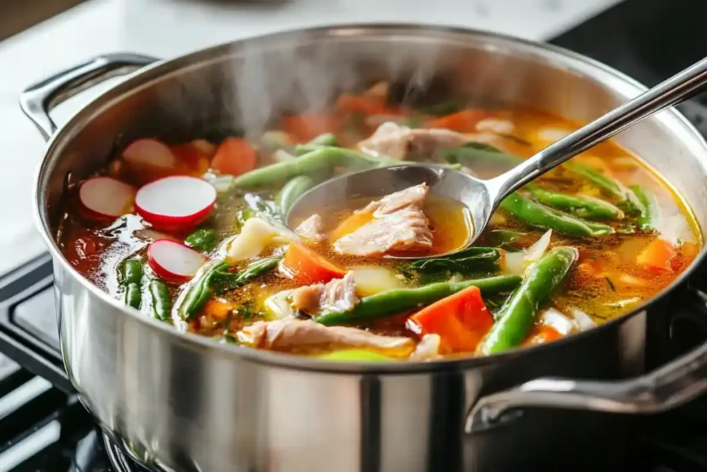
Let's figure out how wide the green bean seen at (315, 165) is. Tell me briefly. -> roughly 1.2 cm
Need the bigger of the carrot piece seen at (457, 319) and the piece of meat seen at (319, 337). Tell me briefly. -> The piece of meat, in real size.
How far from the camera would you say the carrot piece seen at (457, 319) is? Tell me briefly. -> The depth is 47.4 cm.
